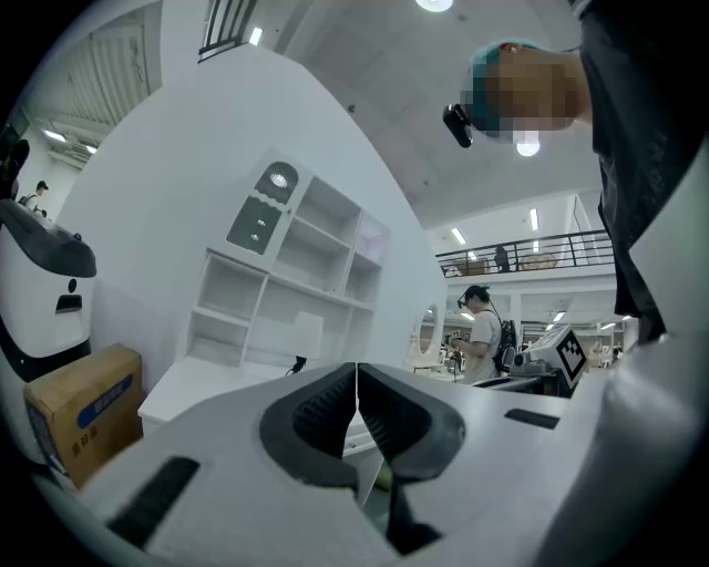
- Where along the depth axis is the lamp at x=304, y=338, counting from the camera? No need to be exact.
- 25 in or so.
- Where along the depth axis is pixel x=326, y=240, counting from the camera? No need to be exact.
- 38 in or so.
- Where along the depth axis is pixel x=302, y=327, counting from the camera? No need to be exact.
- 25 in or so.
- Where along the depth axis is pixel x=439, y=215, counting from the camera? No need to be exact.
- 190 in or so.
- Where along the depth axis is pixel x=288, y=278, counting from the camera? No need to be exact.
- 30 in or so.
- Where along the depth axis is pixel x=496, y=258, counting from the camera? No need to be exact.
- 136 in or so.
